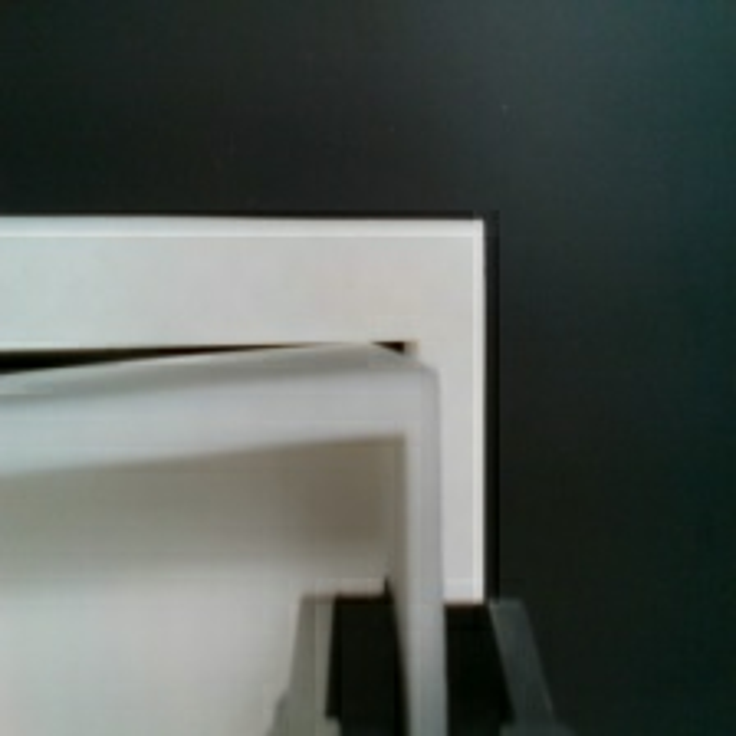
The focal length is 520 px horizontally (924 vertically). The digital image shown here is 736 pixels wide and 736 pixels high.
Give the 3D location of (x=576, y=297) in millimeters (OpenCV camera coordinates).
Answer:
(74, -13, 188)

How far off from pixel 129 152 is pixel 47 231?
0.118 feet

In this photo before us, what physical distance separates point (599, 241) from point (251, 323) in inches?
4.93

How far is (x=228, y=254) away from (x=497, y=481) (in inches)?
4.12

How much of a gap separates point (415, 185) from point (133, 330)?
94 millimetres

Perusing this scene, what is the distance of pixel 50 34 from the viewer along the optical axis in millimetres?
165

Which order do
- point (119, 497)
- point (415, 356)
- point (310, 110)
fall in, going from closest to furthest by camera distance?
point (119, 497) < point (415, 356) < point (310, 110)

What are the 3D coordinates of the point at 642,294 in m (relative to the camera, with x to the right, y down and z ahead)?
(0.099, -0.014, 0.191)

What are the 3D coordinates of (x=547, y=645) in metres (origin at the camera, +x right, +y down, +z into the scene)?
(0.065, 0.059, 0.193)

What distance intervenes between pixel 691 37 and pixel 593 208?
0.167 ft

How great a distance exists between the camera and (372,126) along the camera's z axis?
6.99 inches

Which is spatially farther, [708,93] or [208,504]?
[708,93]

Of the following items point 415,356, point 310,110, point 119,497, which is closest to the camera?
point 119,497

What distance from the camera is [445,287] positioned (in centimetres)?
15.2

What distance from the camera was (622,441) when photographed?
0.633 ft

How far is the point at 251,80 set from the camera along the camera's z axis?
0.172 m

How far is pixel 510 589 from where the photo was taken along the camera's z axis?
0.626 ft

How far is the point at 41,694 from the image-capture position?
9.5 centimetres

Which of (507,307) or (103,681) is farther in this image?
(507,307)

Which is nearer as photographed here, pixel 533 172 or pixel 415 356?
pixel 415 356

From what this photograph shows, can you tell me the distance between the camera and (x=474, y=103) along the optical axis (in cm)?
18.1

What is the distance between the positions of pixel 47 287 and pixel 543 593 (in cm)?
17.0

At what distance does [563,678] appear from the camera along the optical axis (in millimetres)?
195
